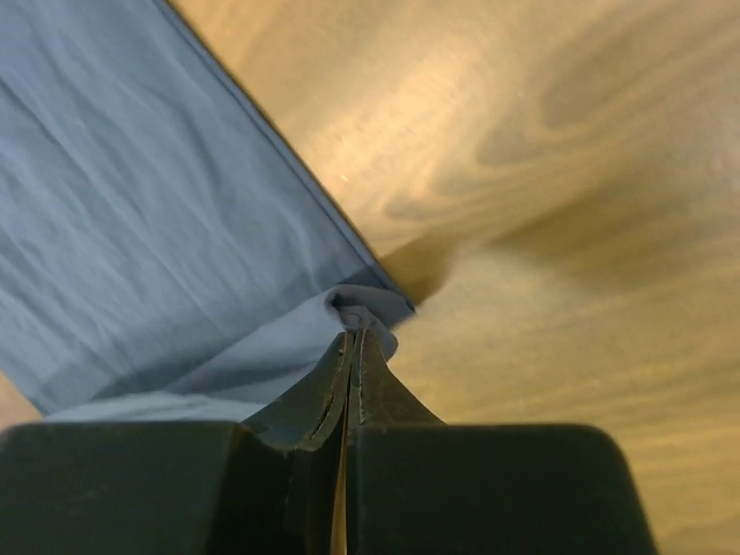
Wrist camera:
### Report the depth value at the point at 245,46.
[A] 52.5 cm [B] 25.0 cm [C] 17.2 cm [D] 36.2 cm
C

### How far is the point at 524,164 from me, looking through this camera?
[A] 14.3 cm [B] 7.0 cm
A

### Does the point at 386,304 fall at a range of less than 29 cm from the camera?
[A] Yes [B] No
A

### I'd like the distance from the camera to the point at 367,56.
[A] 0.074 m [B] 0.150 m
B

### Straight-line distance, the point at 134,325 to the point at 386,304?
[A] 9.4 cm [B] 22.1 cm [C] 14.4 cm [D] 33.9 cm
B

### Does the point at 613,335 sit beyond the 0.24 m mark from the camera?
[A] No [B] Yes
A

